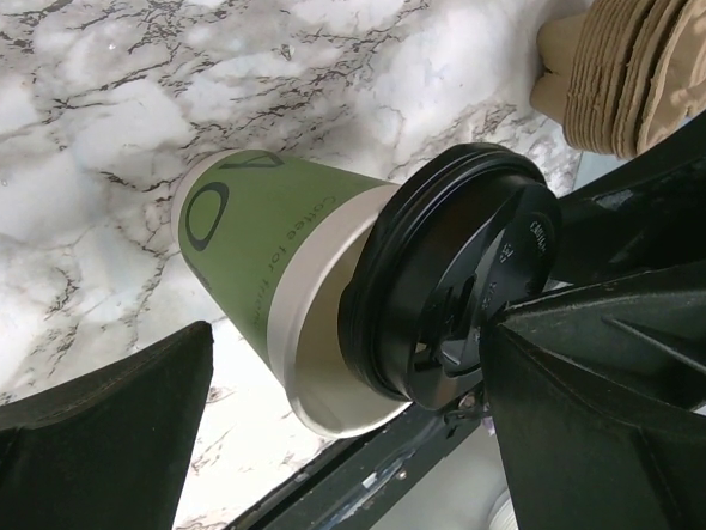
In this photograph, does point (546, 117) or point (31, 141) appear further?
point (546, 117)

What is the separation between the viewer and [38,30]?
15.2cm

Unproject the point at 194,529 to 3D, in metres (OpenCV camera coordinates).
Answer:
(-0.099, 0.165, 0.290)

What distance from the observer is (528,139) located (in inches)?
15.00

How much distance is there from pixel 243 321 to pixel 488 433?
0.520 m

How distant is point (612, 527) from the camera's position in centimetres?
7.0

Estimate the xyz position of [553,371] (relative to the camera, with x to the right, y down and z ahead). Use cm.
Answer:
(4.3, 2.3, 9.8)

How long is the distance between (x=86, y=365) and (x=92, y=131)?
0.099m

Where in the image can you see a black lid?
[458, 285]

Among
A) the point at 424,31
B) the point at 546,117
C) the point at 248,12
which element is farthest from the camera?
the point at 546,117

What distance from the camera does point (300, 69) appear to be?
21.9cm

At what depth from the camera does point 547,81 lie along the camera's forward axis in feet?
1.121

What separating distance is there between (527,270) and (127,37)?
0.161 m

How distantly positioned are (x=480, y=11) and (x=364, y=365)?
247 millimetres

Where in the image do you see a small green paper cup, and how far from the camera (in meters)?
(273, 239), 0.146 meters

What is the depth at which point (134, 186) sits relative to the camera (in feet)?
0.620

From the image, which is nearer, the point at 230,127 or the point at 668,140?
the point at 668,140

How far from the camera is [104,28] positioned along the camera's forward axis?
0.534 feet

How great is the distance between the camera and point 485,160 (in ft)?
0.447
